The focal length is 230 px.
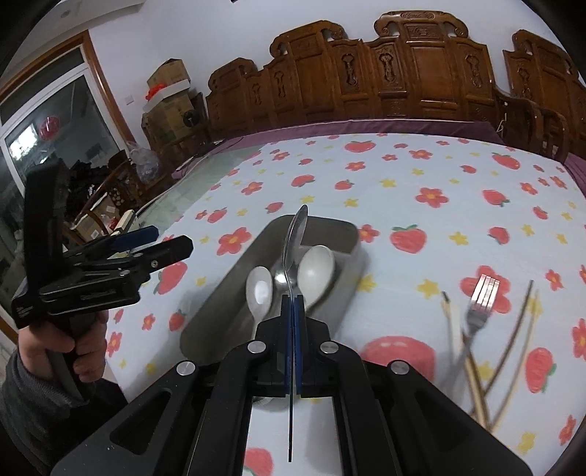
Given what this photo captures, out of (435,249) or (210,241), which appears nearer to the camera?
(435,249)

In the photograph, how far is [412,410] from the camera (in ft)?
0.145

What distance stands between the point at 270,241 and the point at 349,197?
0.541 feet

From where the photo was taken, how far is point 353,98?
103.2cm

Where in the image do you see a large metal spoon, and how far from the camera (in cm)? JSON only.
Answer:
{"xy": [295, 234], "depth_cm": 15.5}

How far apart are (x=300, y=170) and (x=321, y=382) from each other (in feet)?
1.609

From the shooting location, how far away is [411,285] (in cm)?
21.9

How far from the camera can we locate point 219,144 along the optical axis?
162.6 cm

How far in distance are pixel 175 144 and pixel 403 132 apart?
1.621m

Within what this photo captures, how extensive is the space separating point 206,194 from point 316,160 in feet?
1.045

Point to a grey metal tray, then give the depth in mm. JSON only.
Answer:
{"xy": [227, 293], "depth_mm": 247}

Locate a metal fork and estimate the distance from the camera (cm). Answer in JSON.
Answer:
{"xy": [480, 297], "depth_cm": 15.8}

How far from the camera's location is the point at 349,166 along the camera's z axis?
1.471ft

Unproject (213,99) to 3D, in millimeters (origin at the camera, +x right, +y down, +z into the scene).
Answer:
(-667, -1263, 1546)

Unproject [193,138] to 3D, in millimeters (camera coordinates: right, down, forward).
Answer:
(-835, -923, 1640)

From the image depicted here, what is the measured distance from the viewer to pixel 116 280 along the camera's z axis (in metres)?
0.102

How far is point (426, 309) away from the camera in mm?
194

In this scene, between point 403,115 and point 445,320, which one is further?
point 403,115

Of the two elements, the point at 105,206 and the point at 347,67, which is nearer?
the point at 347,67

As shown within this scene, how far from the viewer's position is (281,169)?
546 millimetres
